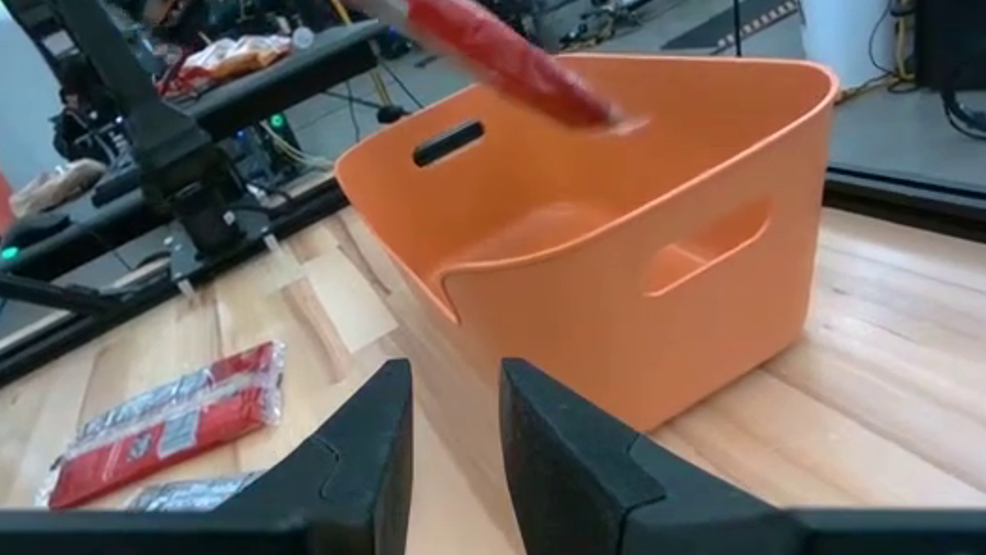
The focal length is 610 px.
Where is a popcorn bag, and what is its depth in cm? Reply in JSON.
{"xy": [196, 412], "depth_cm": 42.9}
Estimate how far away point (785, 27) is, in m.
2.69
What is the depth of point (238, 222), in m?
0.71
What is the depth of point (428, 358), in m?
0.39
